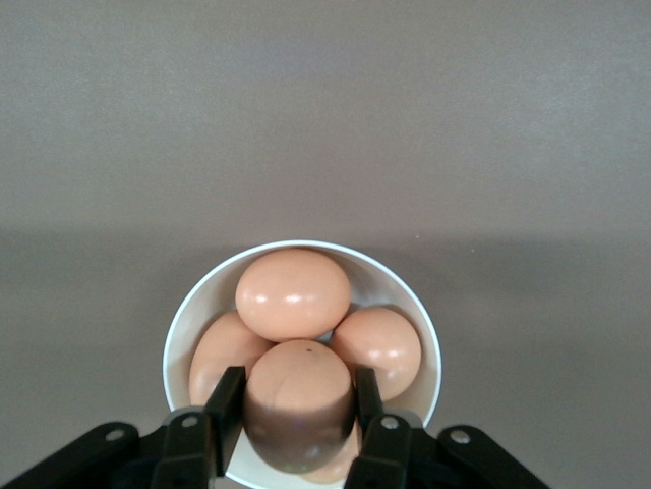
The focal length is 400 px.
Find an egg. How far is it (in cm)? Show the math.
Pixel: (292, 294)
Endpoints: (235, 299), (350, 288)
Apparent size = √((350 - 235)² + (299 - 288)²) = 116 px
Physical size ≈ 4.9 cm
Depth = focal length · physical size / apparent size = 400 · 4.9 / 116 = 16.9 cm
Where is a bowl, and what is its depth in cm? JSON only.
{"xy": [376, 285], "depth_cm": 18.2}
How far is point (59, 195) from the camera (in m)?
0.196
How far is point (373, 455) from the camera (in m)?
0.098
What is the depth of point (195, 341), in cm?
18.0
